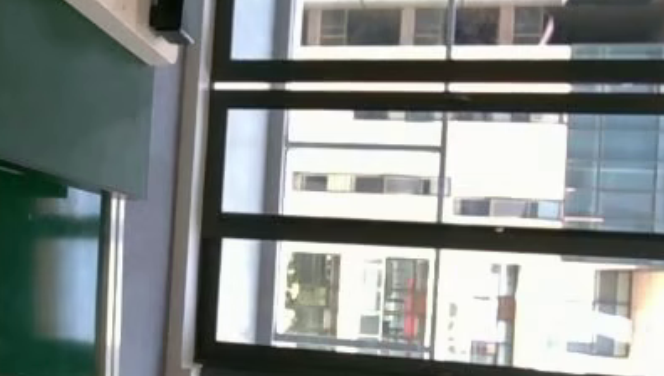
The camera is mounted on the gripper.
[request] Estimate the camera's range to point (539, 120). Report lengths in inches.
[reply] 116.9in
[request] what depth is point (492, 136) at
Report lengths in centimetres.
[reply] 299.8cm
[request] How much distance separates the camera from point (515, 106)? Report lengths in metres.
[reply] 2.984m
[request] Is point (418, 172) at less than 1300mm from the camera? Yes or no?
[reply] no
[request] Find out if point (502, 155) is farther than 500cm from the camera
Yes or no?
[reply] no
